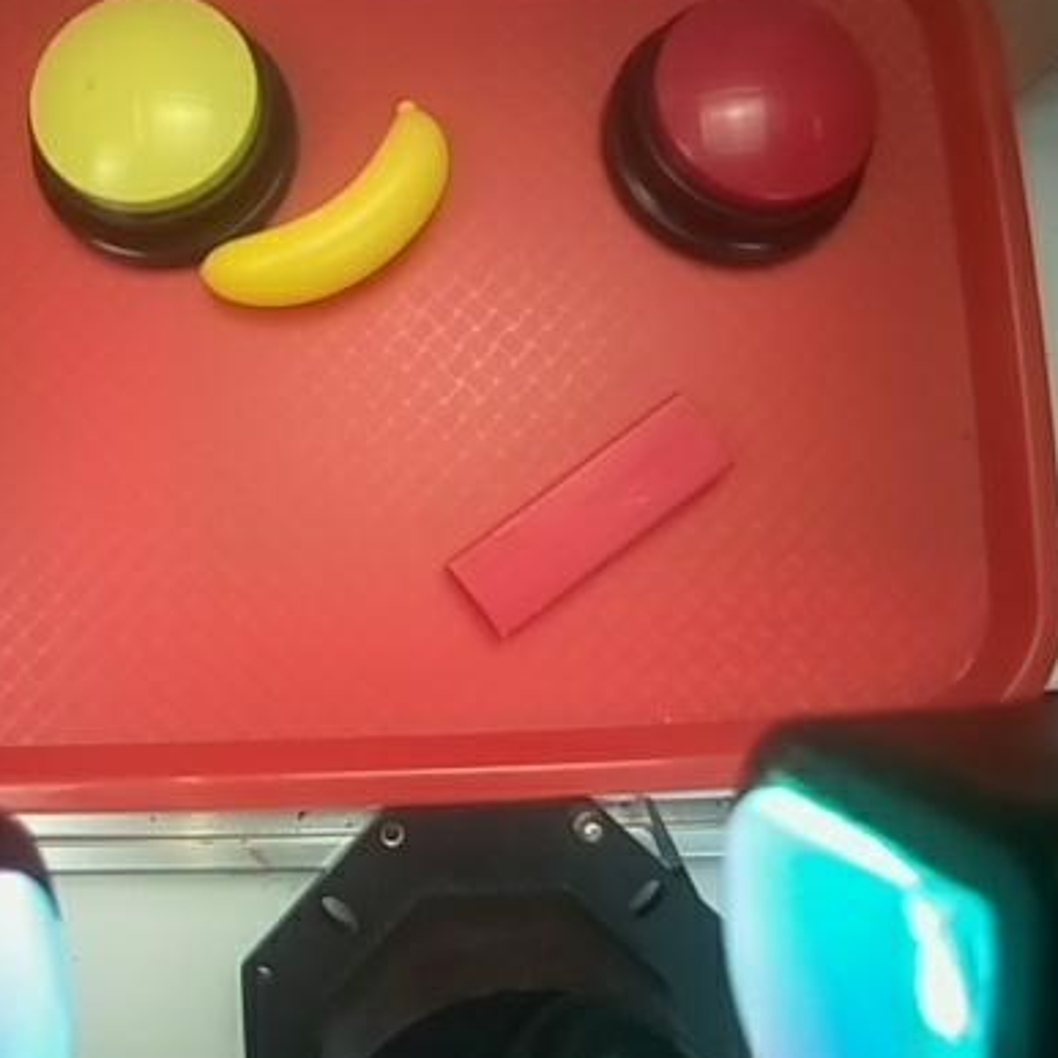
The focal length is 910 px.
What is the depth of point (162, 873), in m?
0.290
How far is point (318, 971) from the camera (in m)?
0.247
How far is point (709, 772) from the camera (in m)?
0.274
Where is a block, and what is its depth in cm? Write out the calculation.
Pixel: (586, 515)
Edges: (474, 603), (711, 427)
Size in pixels = sqrt((711 - 474)**2 + (603 - 427)**2) = 295 px
Real size ~ 9.3 cm
Depth = focal length * real size / size in pixels = 910 * 9.3 / 295 = 28.7 cm
